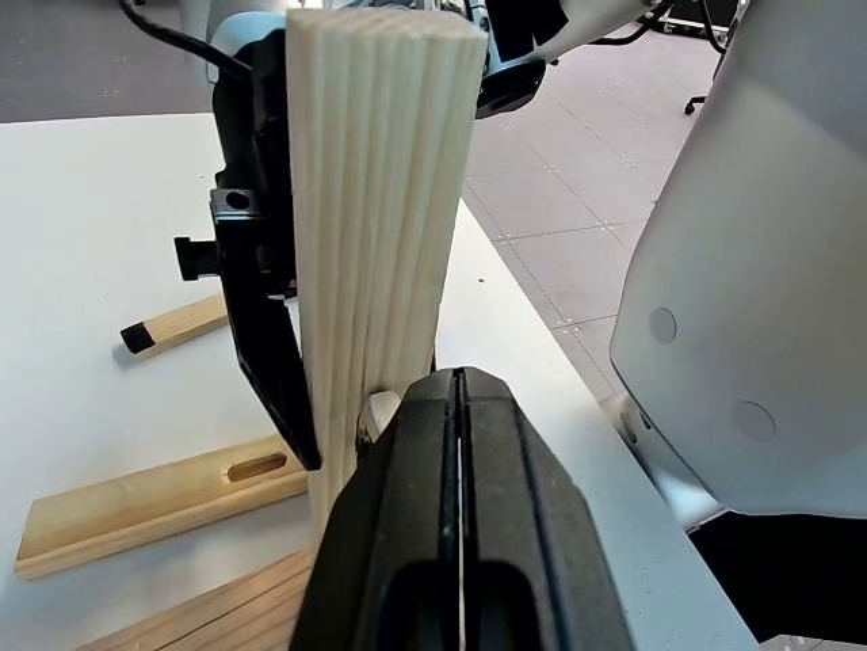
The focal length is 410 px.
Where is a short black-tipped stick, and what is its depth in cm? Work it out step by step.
Location: (183, 322)
Opposite edges: (170, 312), (183, 341)
Apparent span = sqrt((183 - 170)**2 + (341 - 312)**2) = 32 px
True span ~ 2.2 cm
Depth = focal length * true span / apparent span = 410 * 2.2 / 32 = 28.2 cm
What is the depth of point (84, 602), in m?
0.196
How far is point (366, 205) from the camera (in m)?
0.098
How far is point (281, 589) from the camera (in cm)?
19.2
